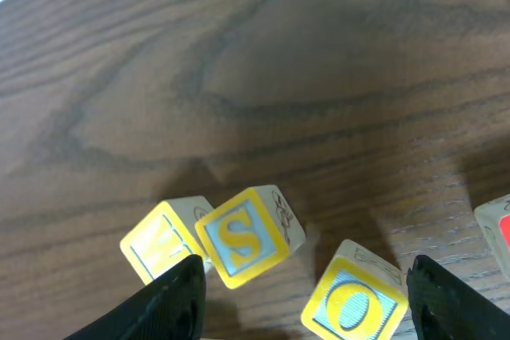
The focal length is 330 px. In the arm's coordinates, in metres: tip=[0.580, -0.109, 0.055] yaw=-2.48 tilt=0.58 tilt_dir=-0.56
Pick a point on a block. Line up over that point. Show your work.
Block: pixel (356, 306)
Going straight down, the gripper lands at: (328, 243)
Gap right in the picture ≈ 0.015 m
Gap up in the picture ≈ -0.017 m
Picture right, in the arm's axes = (cos(yaw), sin(yaw)) = (cos(-2.48), sin(-2.48)) = (-0.789, -0.614)
Picture up, in the arm's axes = (-sin(yaw), cos(yaw)) = (0.614, -0.789)
Move = gap right × picture right + gap up × picture up = 0.015 × (-0.789, -0.614) + (-0.017) × (0.614, -0.789) = (-0.022, 0.004) m
New position = tip + move = (0.580, -0.109) + (-0.022, 0.004) = (0.558, -0.105) m
Distance to move = √((-0.022)² + 0.004²) = 0.022 m
Already lined up (within 0.02 m)? 0.022 ≥ 0.02, so no
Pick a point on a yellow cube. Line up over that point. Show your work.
Yellow cube: pixel (158, 243)
Going straight down, the gripper lands at: (328, 243)
Gap right in the picture ≈ -0.066 m
Gap up in the picture ≈ 0.002 m
Picture right, in the arm's axes = (cos(yaw), sin(yaw)) = (cos(-2.48), sin(-2.48)) = (-0.789, -0.614)
Picture up, in the arm's axes = (-sin(yaw), cos(yaw)) = (0.614, -0.789)
Move = gap right × picture right + gap up × picture up = -0.066 × (-0.789, -0.614) + 0.002 × (0.614, -0.789) = (0.053, 0.039) m
New position = tip + move = (0.580, -0.109) + (0.053, 0.039) = (0.633, -0.070) m
Distance to move = √(0.053² + 0.039²) = 0.066 m
Already lined up (within 0.02 m)? 0.066 ≥ 0.02, so no
